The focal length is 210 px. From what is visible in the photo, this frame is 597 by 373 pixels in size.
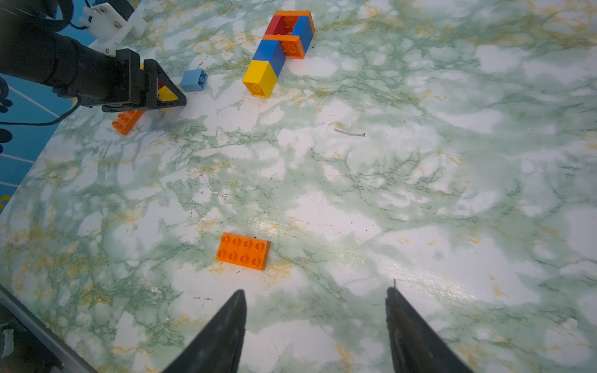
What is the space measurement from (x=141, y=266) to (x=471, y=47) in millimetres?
526

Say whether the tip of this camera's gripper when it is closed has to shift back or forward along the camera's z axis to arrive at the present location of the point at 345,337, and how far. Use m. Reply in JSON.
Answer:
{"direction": "forward", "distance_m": 0.112}

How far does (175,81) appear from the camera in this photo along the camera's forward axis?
0.400 metres

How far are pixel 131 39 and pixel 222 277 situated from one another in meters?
0.579

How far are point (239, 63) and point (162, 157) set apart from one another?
0.202 metres

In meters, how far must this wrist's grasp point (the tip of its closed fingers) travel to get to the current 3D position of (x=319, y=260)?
0.144

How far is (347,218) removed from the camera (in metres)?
0.243

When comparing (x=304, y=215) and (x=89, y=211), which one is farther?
(x=89, y=211)

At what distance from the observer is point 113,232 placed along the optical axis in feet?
1.043

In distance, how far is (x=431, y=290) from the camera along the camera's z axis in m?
0.203

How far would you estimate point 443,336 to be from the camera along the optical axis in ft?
0.622

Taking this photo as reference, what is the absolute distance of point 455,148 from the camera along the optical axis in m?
0.240

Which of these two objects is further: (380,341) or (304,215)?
(304,215)

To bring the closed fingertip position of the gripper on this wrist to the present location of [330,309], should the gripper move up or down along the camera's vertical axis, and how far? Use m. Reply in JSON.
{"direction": "down", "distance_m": 0.073}

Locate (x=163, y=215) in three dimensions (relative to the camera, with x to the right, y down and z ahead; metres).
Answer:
(-0.216, 0.045, 0.305)

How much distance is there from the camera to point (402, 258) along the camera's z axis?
0.217m

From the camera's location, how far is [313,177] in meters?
0.269

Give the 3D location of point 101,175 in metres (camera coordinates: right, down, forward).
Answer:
(-0.366, -0.011, 0.364)

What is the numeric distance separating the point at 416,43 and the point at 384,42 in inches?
1.79

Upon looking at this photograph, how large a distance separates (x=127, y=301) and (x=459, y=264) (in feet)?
1.319

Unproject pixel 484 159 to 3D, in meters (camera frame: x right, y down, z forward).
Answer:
(0.191, -0.024, 0.229)

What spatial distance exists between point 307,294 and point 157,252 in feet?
0.718

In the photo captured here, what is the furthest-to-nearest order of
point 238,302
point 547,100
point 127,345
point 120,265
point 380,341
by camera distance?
1. point 120,265
2. point 127,345
3. point 547,100
4. point 380,341
5. point 238,302

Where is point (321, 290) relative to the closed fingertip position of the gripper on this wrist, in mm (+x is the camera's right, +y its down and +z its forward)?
(7, 58, 130)

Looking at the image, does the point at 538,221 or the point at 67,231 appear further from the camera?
the point at 67,231

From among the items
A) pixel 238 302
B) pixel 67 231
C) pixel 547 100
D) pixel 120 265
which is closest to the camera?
pixel 238 302

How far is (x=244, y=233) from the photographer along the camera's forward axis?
267 mm
